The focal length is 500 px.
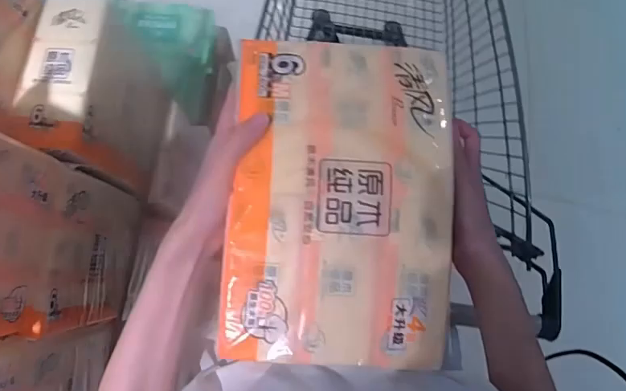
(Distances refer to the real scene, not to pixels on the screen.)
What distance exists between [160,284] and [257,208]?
11.3 cm

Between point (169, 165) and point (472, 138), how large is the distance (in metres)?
0.503

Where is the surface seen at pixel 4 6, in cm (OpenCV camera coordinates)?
(-32.5, -21.7, 43.7)

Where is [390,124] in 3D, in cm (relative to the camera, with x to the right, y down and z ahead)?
(6.9, -6.2, 43.0)

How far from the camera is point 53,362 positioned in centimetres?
51.6

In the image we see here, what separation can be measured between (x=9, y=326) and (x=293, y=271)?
0.296m

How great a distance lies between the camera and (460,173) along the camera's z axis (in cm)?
46.0

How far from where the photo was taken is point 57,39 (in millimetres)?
503

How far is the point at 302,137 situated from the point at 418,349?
8.19 inches

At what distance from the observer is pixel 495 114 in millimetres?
831

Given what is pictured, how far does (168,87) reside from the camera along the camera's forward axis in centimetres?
79.0

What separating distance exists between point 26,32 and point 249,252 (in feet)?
1.256

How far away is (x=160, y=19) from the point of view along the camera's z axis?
858 mm

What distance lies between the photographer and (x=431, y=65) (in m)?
0.443

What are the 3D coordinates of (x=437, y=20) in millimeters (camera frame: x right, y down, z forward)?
(322, -418, 1128)

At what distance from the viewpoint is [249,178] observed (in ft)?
1.376

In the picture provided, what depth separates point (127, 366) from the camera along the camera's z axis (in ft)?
1.343

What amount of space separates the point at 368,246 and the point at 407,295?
0.054 meters

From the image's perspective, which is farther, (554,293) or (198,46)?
(198,46)
